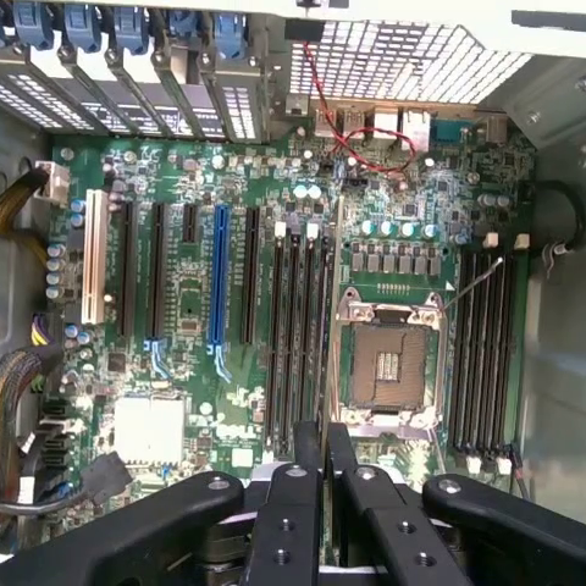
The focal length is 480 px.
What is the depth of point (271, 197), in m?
0.317
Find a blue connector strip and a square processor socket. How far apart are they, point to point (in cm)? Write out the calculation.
Blue connector strip: pixel (219, 274), depth ≈ 31.1 cm
Square processor socket: pixel (390, 366), depth ≈ 32.2 cm
Gap across the image ≈ 12.9 cm
Depth gap = 32.2 - 31.1 = 1.1 cm
Straight-line distance = sqrt(gap across the image^2 + depth gap^2) = sqrt(12.9^2 + 1.1^2) = 12.9 cm
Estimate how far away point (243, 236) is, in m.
0.318
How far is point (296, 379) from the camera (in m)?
0.320
